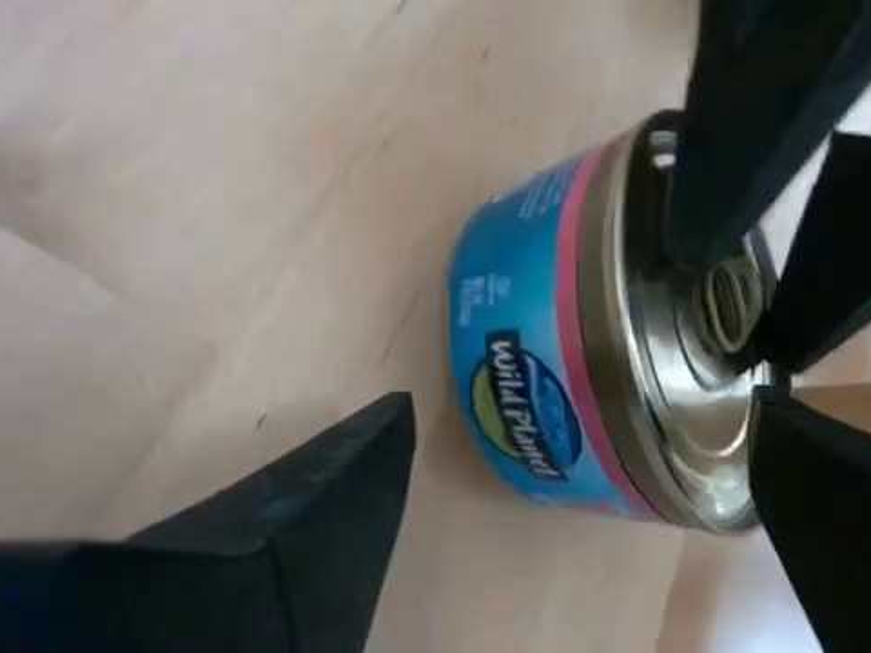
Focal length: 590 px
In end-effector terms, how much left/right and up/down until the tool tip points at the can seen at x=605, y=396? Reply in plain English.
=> The planar move that aligns the end effector with the can seen at x=605, y=396 is 0.7 cm right and 0.4 cm up.
